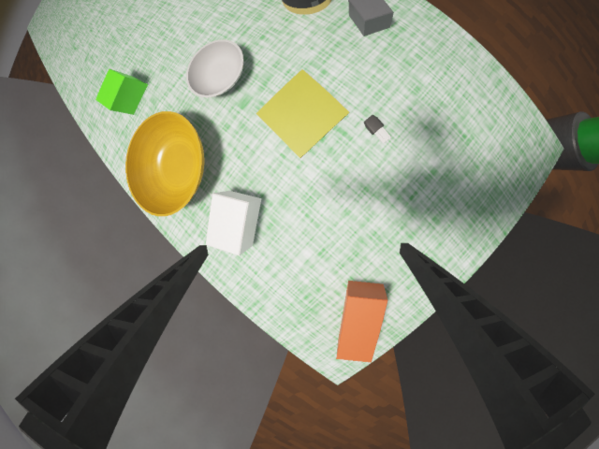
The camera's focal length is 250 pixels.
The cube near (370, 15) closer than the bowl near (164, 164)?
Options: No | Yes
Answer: Yes
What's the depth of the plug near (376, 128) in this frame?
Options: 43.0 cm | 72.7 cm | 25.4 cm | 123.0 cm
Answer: 25.4 cm
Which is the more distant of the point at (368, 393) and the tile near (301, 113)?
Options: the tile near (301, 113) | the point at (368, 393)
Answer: the point at (368, 393)
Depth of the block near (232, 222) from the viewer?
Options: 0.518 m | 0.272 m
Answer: 0.272 m
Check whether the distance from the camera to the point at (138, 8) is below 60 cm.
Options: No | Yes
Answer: Yes
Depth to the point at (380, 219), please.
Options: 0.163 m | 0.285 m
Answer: 0.285 m
